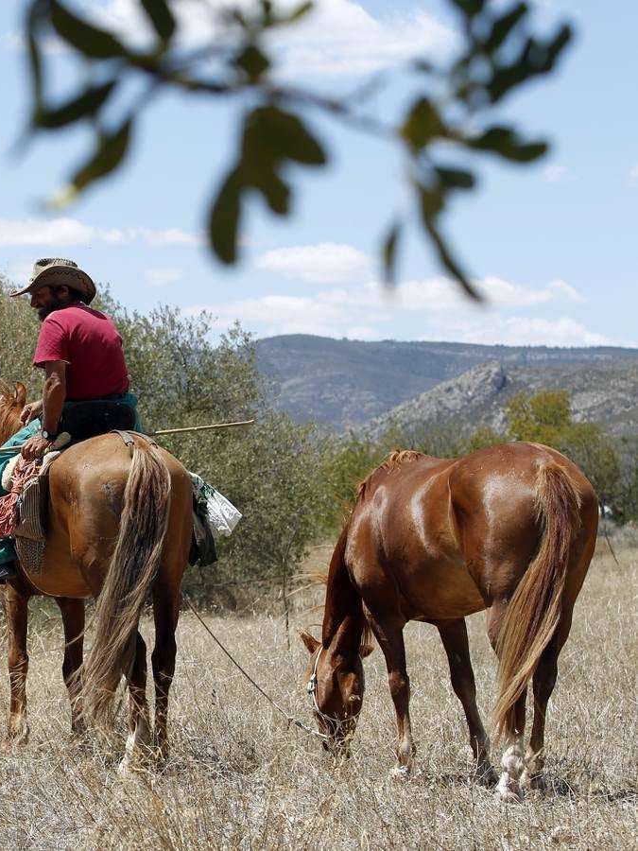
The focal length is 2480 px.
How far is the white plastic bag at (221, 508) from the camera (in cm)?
1232.0
